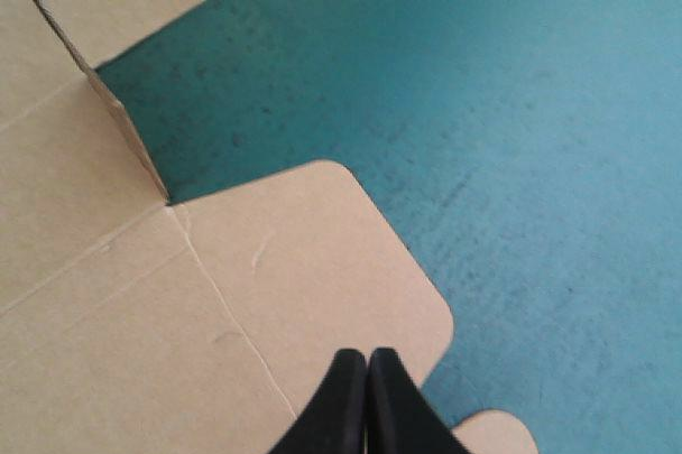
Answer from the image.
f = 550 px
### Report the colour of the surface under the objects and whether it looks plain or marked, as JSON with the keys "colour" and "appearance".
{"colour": "blue-green", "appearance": "marked"}

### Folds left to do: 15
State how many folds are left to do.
There are 15 folds left to do.

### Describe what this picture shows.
A creased, partly folded piece of brown cardboard with rounded flaps lies on a blue-green surface, with dark gripper fingers at the bottom edge.

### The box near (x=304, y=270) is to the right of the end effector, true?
no

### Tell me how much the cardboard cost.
The photo doesn't show what the cardboard cost, so I can't tell.

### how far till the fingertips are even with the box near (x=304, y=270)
about 181 mm

